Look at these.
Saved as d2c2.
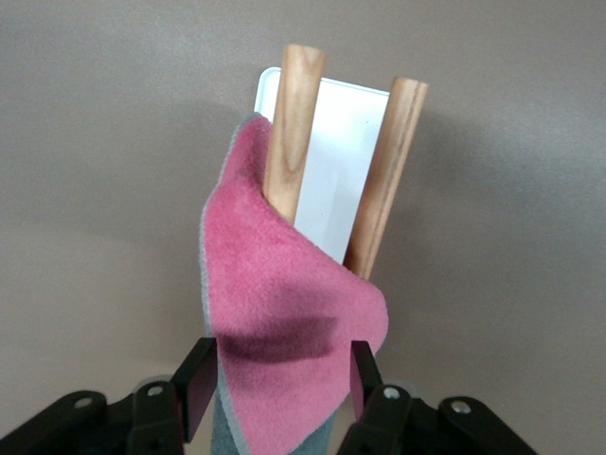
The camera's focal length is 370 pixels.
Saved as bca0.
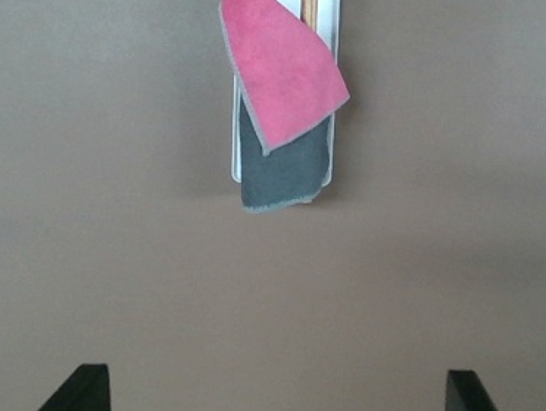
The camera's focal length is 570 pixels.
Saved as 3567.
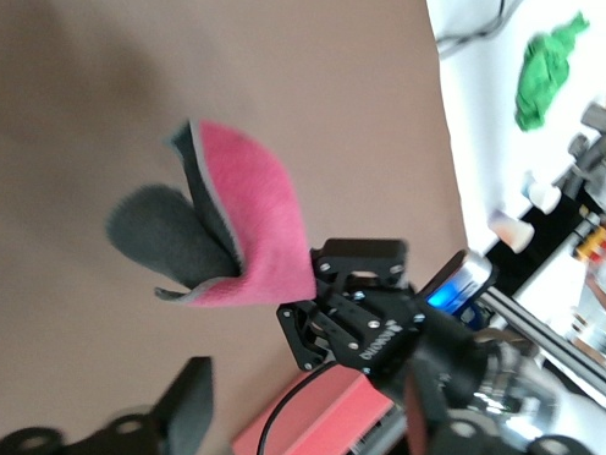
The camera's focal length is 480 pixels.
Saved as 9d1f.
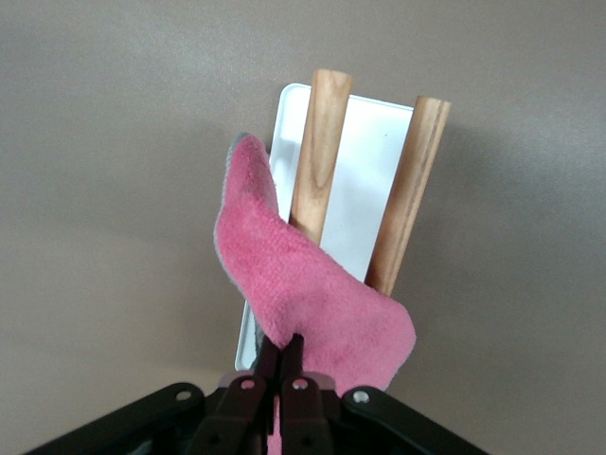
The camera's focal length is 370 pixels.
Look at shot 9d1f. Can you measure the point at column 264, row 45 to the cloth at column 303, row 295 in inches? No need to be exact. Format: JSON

{"value_in": 7}

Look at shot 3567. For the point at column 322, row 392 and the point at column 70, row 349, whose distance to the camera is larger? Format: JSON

{"value": "point at column 322, row 392"}

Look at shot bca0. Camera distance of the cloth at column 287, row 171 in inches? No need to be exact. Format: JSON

{"value_in": 20}

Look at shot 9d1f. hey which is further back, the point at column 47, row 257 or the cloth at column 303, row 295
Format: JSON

{"value": "point at column 47, row 257"}

